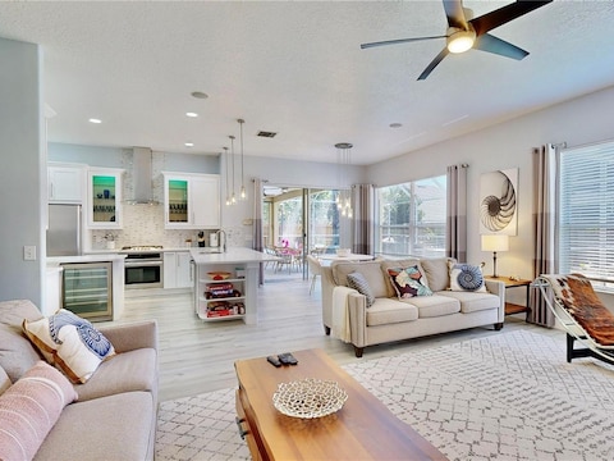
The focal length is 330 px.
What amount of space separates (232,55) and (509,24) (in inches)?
93.0

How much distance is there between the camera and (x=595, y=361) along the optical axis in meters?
3.13

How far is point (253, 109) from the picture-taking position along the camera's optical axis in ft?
14.8

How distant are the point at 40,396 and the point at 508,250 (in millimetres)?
5359

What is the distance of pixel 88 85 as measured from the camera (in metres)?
3.86

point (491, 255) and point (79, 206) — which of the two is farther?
point (79, 206)

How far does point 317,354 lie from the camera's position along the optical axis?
236cm

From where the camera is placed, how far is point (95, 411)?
63.1 inches

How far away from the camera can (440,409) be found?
7.94 ft

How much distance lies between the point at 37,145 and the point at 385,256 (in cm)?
645

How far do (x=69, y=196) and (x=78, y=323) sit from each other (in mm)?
5075

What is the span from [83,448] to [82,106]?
4567 mm

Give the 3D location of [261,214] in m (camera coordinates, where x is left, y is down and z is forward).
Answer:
(0.96, -0.35, 7.34)

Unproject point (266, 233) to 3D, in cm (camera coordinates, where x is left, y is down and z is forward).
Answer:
(128, 10, 1102)

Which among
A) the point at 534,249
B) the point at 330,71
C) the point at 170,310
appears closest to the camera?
the point at 330,71

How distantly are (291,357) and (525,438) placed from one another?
1.58m

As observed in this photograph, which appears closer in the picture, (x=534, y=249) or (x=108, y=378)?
(x=108, y=378)

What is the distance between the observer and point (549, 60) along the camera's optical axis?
306 centimetres

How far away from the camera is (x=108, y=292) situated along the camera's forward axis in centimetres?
491

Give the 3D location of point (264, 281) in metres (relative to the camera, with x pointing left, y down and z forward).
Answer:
(0.96, 1.16, 7.74)

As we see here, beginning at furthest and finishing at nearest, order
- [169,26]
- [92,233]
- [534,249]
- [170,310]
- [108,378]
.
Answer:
[92,233]
[170,310]
[534,249]
[169,26]
[108,378]

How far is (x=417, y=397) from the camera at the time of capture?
102 inches

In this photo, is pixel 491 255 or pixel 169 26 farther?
pixel 491 255
